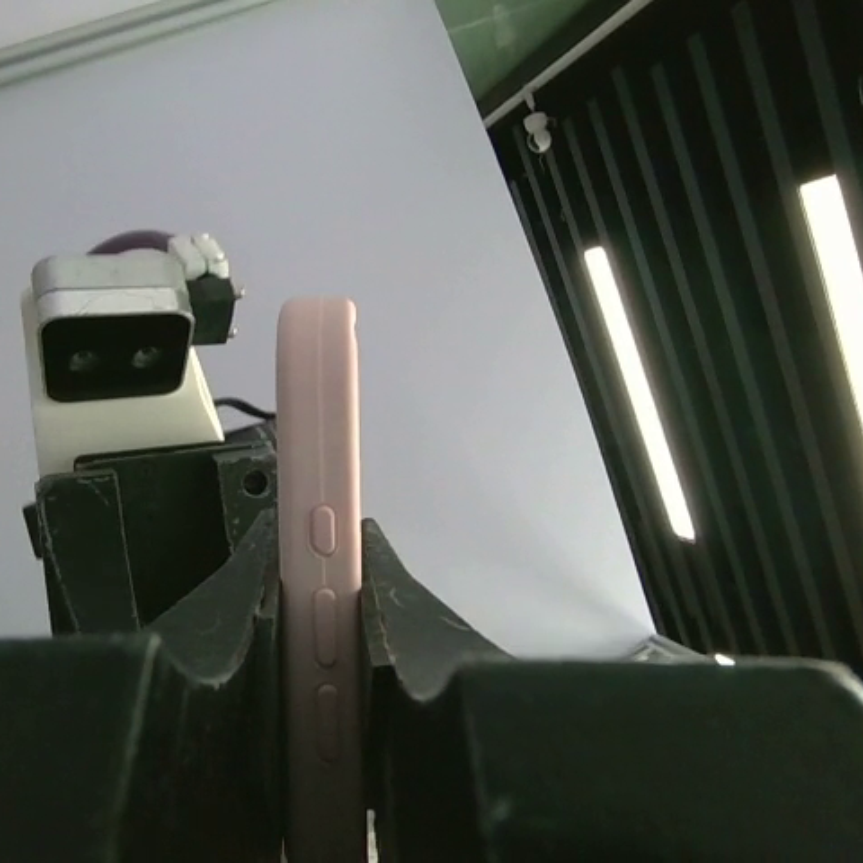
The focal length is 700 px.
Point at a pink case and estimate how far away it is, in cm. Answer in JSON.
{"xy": [319, 396], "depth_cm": 10.3}
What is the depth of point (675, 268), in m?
2.196
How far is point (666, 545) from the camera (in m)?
2.878
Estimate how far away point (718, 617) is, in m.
2.756
